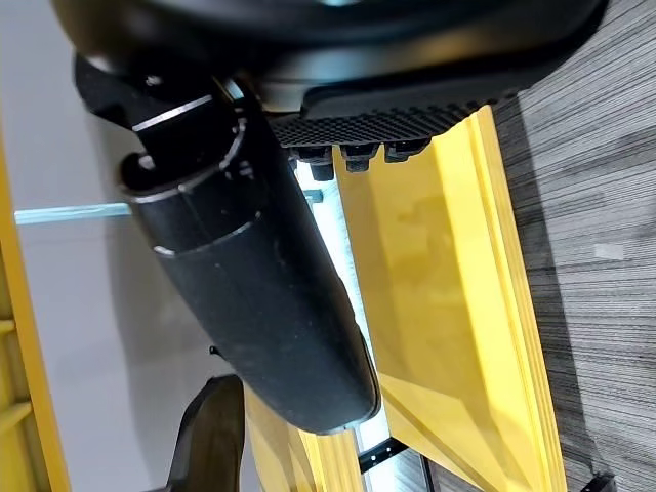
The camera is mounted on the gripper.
**Question:** Is the spot at (421, 226) more in the foreground than the spot at (236, 322)?
a: Yes b: No
**Answer:** b: No

**Question:** Give the depth of the spot at (526, 125) relative to the camera.
a: 624 mm b: 1957 mm c: 3465 mm d: 1105 mm
**Answer:** a: 624 mm

**Question:** Tell me the distance from the camera to the spot at (631, 451).
a: 273 mm b: 548 mm
**Answer:** b: 548 mm

**Question:** For my depth test, please say which of the spot at (282, 123) and the spot at (584, 133) is the farther object.
a: the spot at (282, 123) b: the spot at (584, 133)
**Answer:** b: the spot at (584, 133)

